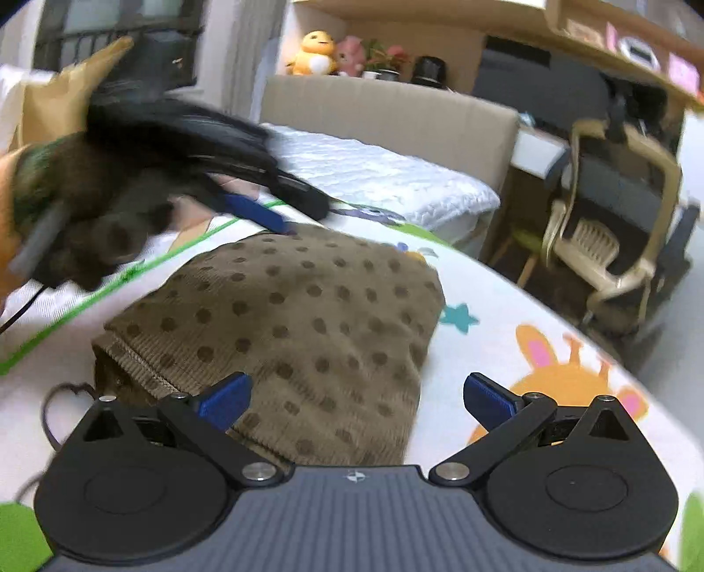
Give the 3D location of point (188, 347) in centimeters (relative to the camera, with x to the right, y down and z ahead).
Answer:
(-9.0, 2.8, 15.6)

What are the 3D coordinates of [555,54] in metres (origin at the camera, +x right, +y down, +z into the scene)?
(1.016, -1.233, 1.094)

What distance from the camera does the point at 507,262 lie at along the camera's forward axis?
163.4 cm

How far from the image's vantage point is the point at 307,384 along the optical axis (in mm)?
159

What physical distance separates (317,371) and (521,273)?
162.1 cm

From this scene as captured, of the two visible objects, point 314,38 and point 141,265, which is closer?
point 141,265

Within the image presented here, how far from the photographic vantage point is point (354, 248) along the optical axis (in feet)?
0.79

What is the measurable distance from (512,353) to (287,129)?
1.66 m

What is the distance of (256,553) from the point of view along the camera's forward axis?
0.04 metres

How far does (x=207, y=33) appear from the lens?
1.77 meters

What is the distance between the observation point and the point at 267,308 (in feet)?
0.58

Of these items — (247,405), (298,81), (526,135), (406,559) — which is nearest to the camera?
(406,559)

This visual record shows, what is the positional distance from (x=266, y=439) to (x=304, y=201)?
12.9 centimetres

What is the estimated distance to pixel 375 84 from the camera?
1315mm

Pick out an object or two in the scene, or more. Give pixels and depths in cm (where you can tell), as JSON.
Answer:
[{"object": "headboard", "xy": [386, 118], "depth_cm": 133.6}, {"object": "teal star", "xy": [457, 317], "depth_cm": 32.1}, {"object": "plush toy", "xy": [314, 52], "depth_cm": 165.3}, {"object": "orange rabbit", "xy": [568, 374], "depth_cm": 26.6}, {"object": "quilted bedding", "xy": [373, 175]}, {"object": "folded garment", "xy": [299, 325], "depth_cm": 17.7}]

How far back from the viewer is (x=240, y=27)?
189.1 centimetres

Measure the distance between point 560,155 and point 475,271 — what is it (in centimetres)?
100.3

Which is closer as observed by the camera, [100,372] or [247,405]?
[247,405]
